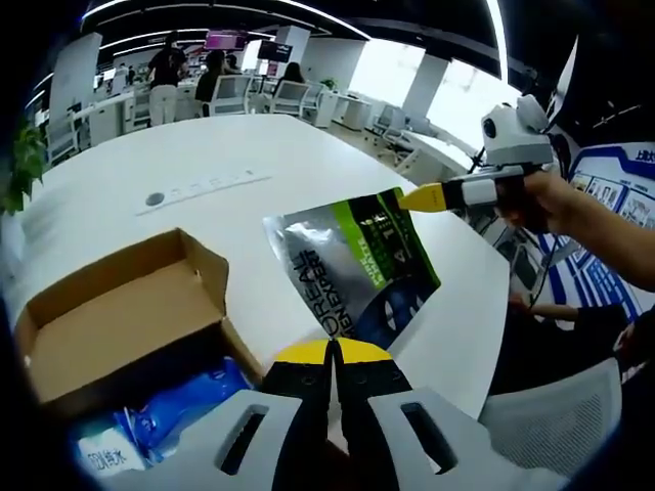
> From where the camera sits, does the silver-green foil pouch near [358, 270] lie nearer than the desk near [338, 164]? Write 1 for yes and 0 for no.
1
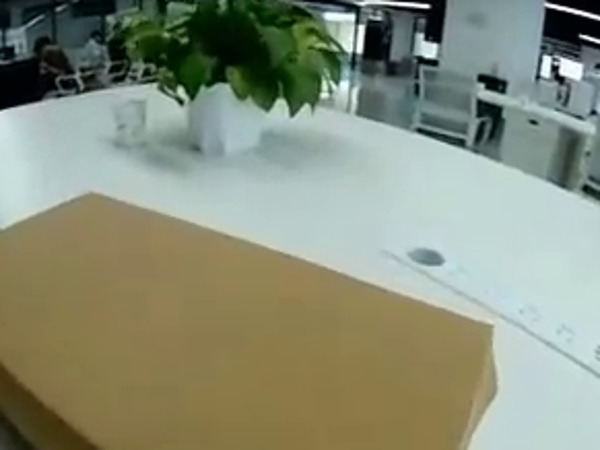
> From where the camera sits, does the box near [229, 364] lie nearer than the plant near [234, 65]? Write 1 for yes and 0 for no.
1
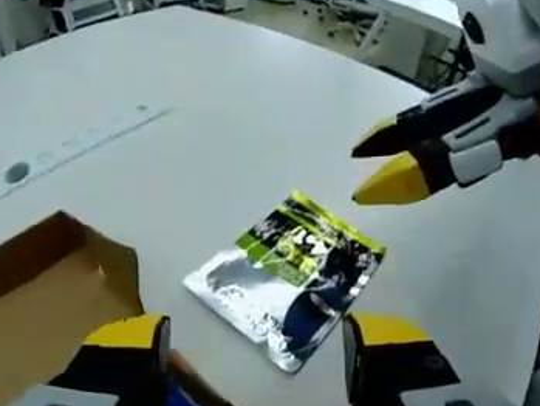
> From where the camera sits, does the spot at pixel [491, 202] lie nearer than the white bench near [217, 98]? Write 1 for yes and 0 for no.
1
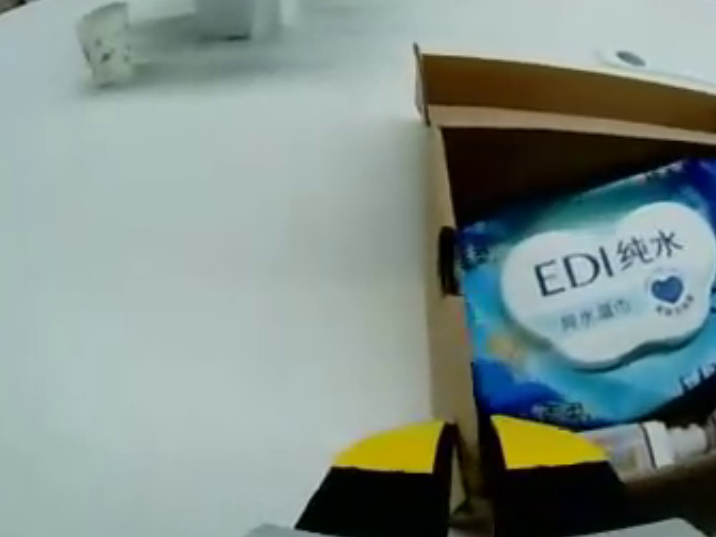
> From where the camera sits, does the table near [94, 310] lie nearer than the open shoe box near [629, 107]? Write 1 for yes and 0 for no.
1
